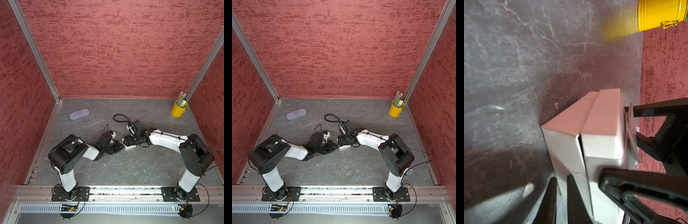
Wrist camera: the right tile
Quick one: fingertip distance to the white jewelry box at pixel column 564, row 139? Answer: around 3.8 centimetres
